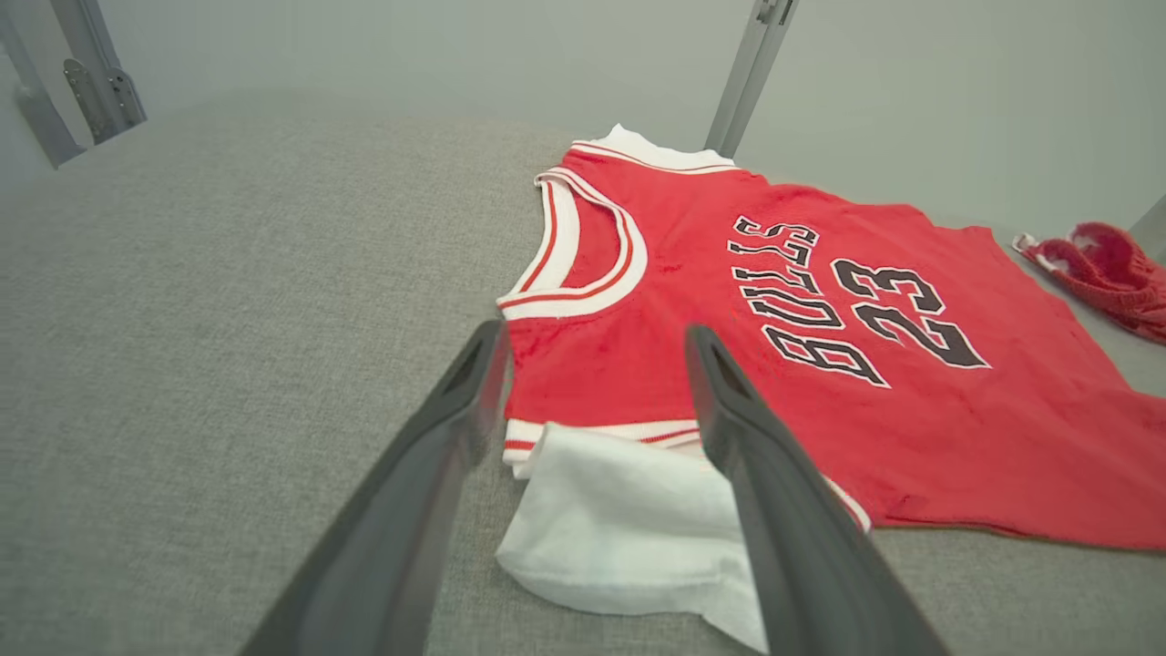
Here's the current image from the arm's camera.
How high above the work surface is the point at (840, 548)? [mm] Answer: 119 millimetres.
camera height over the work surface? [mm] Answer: 175 millimetres.
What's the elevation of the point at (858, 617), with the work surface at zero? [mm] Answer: 120 millimetres.
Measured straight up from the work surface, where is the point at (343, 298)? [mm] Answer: 0 millimetres.
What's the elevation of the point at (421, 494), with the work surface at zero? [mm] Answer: 104 millimetres.
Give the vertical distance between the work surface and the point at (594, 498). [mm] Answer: 31 millimetres.
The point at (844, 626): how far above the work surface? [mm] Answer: 119 millimetres.
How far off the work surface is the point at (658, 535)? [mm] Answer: 17 millimetres.
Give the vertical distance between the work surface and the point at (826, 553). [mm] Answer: 118 millimetres.
